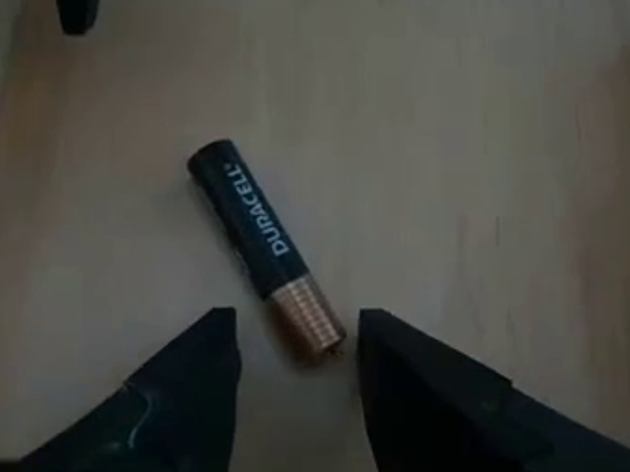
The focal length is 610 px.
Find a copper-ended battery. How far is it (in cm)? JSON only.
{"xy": [258, 236], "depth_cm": 10.8}
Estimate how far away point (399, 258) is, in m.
0.11
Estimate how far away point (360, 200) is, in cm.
11.7
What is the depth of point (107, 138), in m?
0.12
